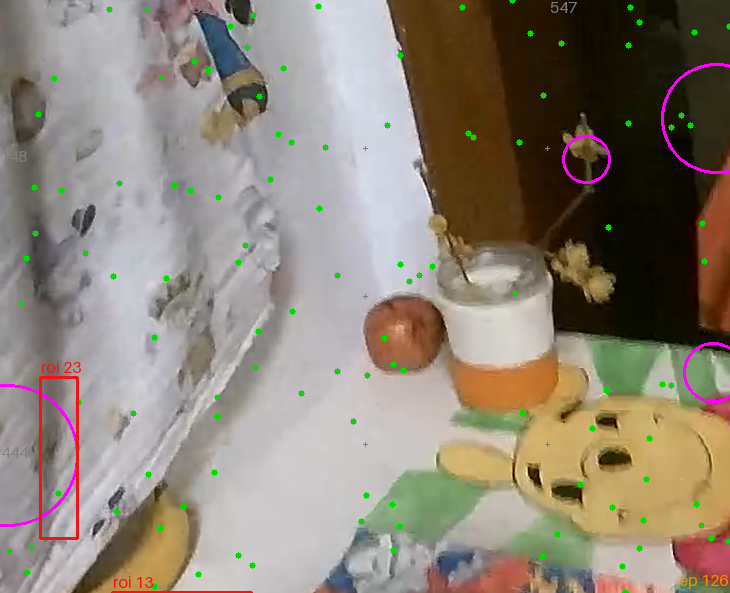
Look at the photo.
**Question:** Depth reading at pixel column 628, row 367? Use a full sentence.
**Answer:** The estimated depth of pixel column 628, row 367 from the camera is 599 millimetres.

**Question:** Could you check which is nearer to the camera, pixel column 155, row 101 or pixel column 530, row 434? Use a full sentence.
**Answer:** Of pixel column 530, row 434 and pixel column 155, row 101, the one nearer the lens is pixel column 155, row 101.

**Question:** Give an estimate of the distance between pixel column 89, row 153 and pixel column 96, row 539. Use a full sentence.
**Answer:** The distance from pixel column 89, row 153 to pixel column 96, row 539 is 230 millimetres.

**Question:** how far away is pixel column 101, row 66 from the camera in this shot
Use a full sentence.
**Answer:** In camera coordinates, pixel column 101, row 66 has a depth of 441 millimetres.

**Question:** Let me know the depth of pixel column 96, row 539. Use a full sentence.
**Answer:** Relative to the camera, pixel column 96, row 539 sits at a depth of 445 millimetres.

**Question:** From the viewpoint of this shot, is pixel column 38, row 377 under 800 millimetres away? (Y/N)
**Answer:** Y

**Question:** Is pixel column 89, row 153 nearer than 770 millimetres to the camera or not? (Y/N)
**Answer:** Y

